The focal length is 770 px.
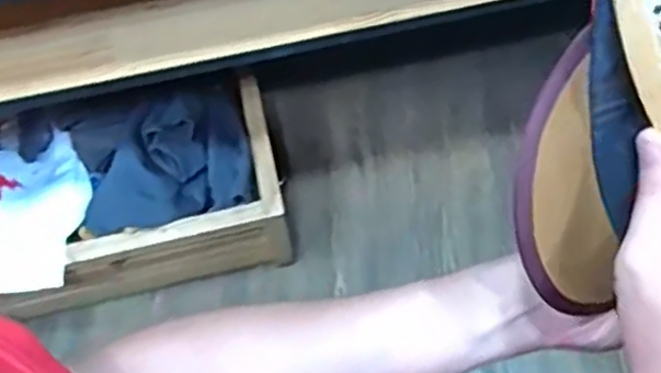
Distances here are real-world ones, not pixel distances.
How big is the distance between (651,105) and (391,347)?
0.198 m

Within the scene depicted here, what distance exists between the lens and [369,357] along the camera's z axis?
0.439 meters

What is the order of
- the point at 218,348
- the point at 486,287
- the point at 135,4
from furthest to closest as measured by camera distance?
1. the point at 135,4
2. the point at 486,287
3. the point at 218,348

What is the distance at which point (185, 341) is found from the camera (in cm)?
41.2

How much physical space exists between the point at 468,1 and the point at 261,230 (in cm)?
56.5

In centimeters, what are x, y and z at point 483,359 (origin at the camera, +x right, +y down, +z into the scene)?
(9.0, 10.0, 45.6)

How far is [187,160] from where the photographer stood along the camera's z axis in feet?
4.494

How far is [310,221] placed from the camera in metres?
1.656

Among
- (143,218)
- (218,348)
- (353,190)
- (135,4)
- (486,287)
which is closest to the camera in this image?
(218,348)

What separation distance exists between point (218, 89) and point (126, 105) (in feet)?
0.551

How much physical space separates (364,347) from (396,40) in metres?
1.312

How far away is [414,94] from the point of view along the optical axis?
1.756m

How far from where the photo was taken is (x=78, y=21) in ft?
3.652

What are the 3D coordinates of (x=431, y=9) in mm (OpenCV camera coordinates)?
(151, -265, 1121)

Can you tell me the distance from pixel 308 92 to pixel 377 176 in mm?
248

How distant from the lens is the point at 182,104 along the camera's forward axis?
1.321 meters

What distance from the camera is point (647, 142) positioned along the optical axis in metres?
0.340

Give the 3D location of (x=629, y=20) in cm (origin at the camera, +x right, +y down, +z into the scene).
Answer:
(12.8, -7.1, 31.9)

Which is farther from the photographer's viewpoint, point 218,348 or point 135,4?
point 135,4

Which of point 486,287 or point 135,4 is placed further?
point 135,4

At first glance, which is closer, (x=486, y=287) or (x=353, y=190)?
(x=486, y=287)

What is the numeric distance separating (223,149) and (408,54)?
52.8cm

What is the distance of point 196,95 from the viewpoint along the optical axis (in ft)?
4.508
